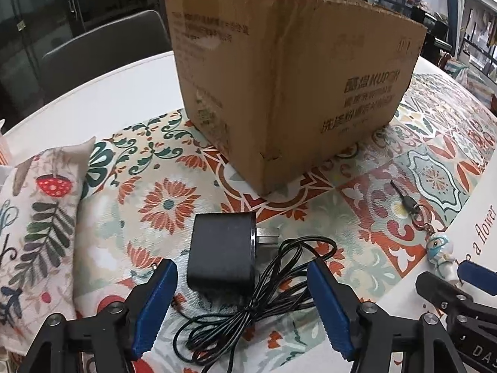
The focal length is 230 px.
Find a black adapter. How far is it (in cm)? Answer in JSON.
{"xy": [222, 250], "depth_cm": 13.5}
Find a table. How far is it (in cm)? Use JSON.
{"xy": [102, 98], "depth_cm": 31.9}
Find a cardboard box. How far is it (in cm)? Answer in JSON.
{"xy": [282, 98], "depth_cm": 11.6}
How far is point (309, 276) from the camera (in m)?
0.110
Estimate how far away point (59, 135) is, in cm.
27.0
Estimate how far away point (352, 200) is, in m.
0.186
